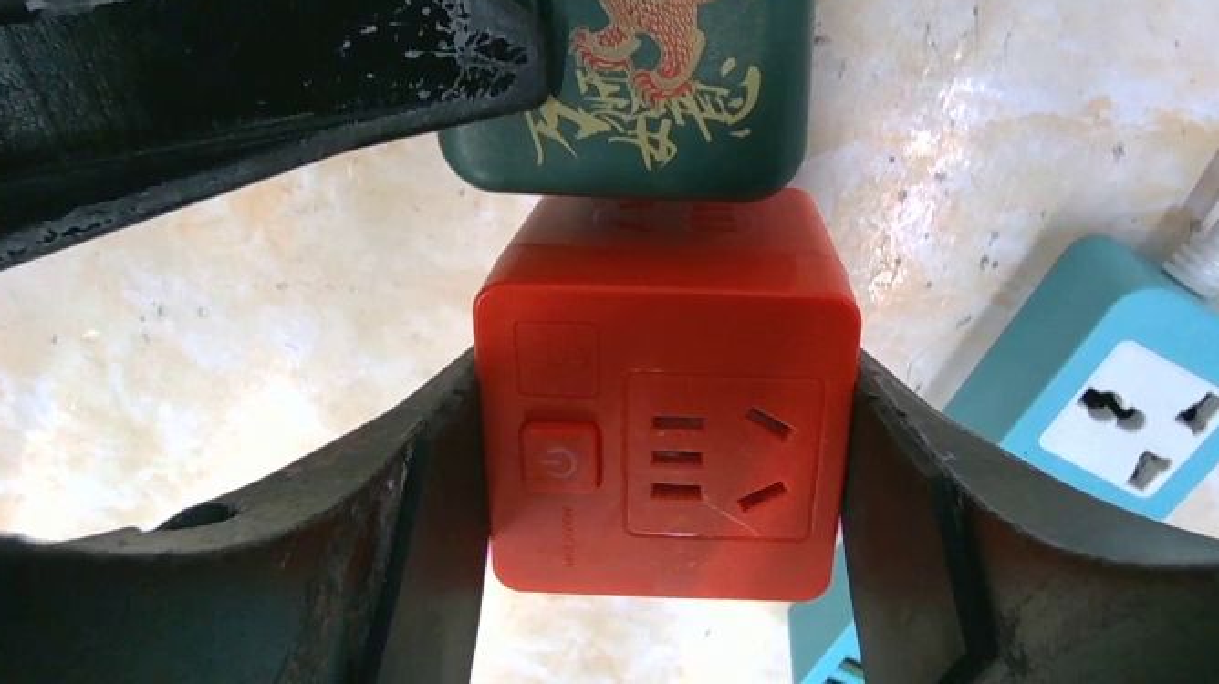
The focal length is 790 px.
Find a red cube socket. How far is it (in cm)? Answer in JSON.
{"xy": [668, 314], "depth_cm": 11.5}
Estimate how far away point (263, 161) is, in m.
0.096
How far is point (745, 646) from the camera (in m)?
0.265
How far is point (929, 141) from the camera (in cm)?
19.8
